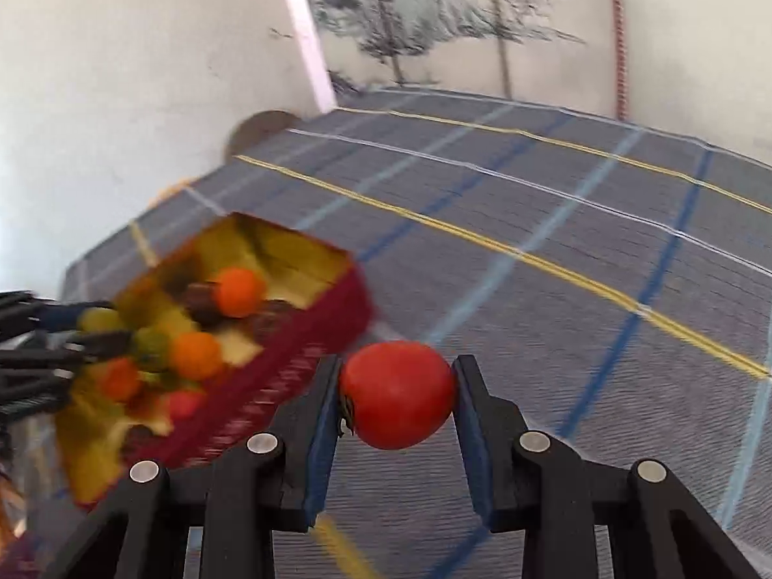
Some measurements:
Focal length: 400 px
Is the red tomato at pixel (397,387) too wide to fit between gripper fingers that open to 80 mm? Reply YES or NO. Answer: NO
State which way the green fruit at pixel (97,320) must move sideways for it to be horizontally centred in the photo. Answer: right
Which side of the green fruit at pixel (97,320) is the red tomato at pixel (397,387) on in the image, left or right? Answer: right
Does moving the green fruit at pixel (97,320) to where the red tomato at pixel (397,387) is mean moving it farther from the camera or closer to the camera? Answer: closer
